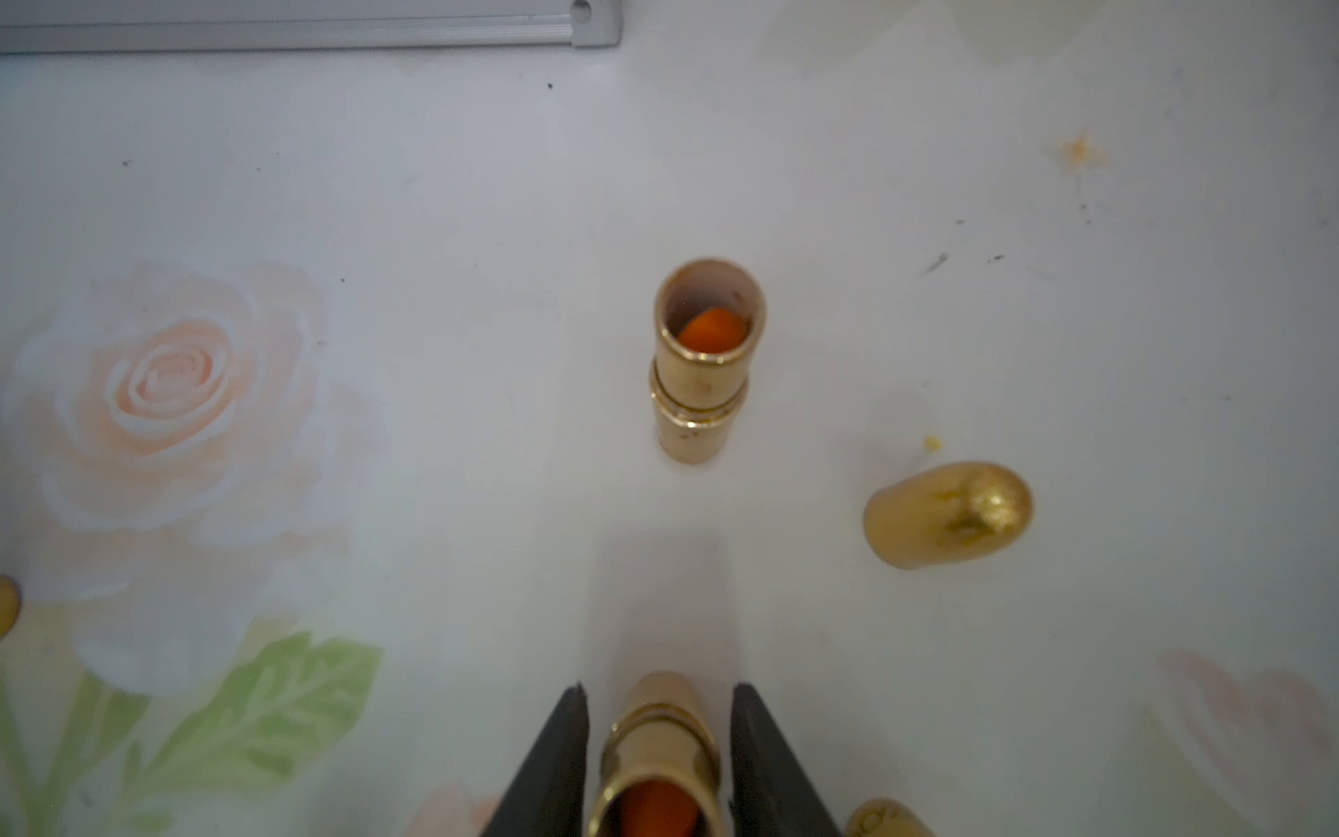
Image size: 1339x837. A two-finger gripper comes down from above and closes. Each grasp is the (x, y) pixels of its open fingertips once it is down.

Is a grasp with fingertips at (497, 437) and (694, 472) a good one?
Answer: No

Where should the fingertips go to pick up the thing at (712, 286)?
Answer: [[599, 380], [795, 406]]

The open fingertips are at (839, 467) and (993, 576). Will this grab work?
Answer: Yes

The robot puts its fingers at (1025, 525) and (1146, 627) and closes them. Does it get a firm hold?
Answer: No

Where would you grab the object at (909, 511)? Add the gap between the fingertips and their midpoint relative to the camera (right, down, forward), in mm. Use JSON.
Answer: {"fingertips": [[886, 434], [943, 619]], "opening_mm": 41, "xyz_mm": [60, 18, 109]}

